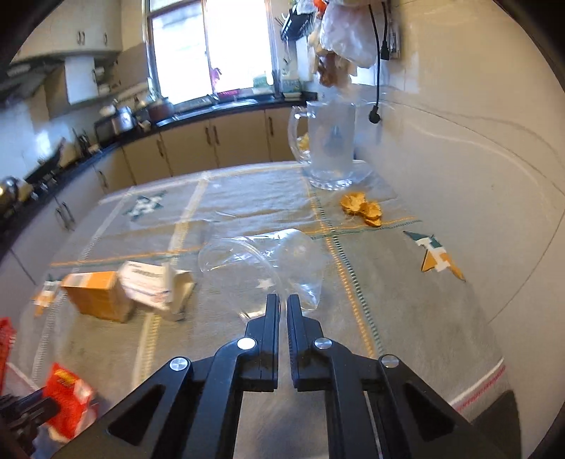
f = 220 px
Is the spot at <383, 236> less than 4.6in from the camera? No
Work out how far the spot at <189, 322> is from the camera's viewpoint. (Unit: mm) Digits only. 189
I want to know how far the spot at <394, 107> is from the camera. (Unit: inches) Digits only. 16.9
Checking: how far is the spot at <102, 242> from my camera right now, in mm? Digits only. 301
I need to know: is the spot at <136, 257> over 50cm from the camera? No
